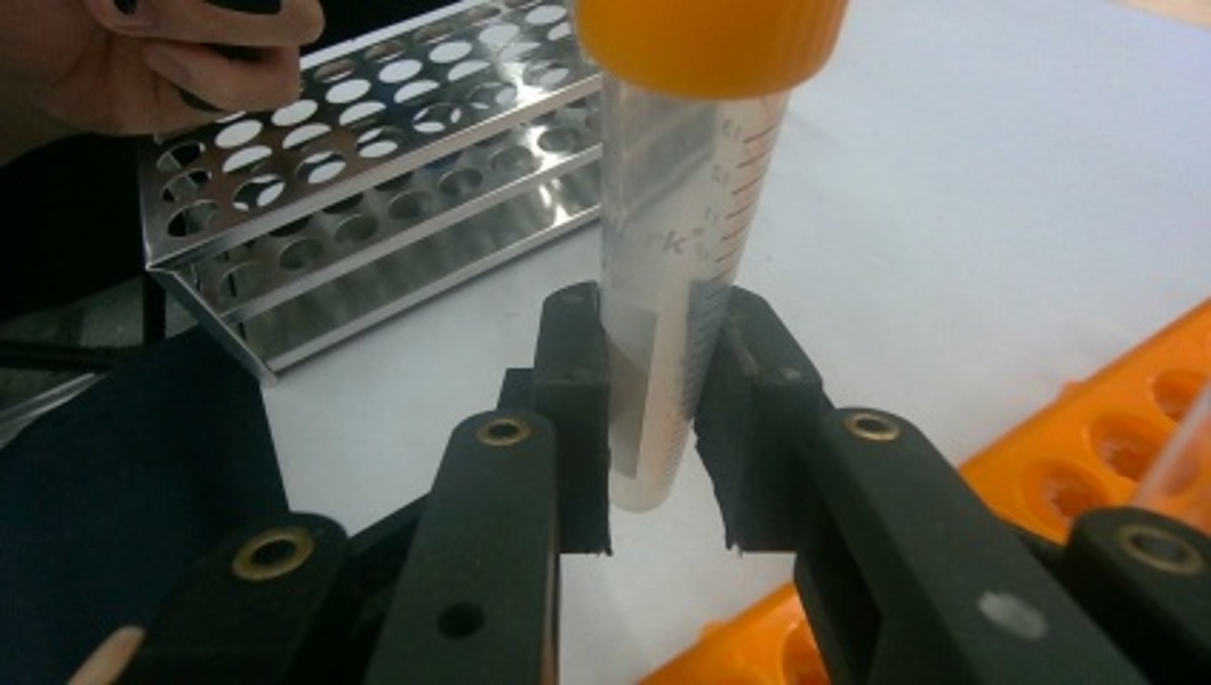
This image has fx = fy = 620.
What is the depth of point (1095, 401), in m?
0.152
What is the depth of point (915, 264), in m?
0.251
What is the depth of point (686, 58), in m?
0.050
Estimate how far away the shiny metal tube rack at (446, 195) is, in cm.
27.7
